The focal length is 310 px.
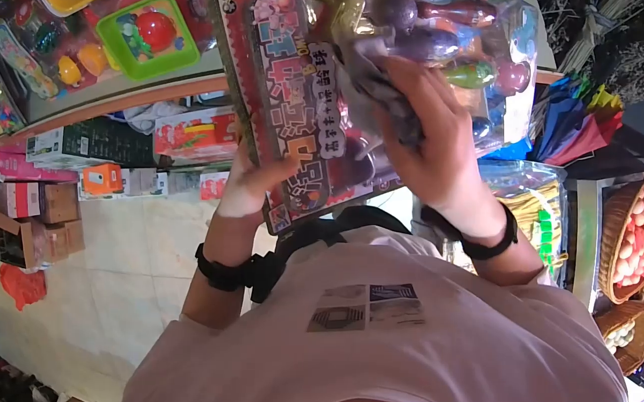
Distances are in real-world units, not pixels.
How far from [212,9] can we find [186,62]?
0.149 metres

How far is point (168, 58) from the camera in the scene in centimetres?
34.0

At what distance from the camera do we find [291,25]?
234 millimetres

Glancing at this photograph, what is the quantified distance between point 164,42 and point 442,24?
357 mm

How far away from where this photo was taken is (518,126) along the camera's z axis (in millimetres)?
377

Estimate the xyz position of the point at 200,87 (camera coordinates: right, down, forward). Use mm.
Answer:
(-190, -175, 436)

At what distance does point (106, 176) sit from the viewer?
97.6cm

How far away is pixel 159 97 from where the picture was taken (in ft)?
1.446

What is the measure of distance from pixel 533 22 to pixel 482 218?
293 millimetres

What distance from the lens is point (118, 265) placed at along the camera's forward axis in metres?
1.509

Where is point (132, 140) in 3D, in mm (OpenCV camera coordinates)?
(-803, -245, 1122)

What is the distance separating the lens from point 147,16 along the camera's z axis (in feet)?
0.970

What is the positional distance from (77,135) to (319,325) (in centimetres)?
104.3

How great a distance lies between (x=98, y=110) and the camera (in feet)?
1.492

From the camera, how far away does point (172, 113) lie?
86.7 centimetres

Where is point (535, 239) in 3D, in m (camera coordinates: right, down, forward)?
(0.680, 0.134, 0.816)

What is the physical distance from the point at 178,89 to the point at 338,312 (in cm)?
40.6
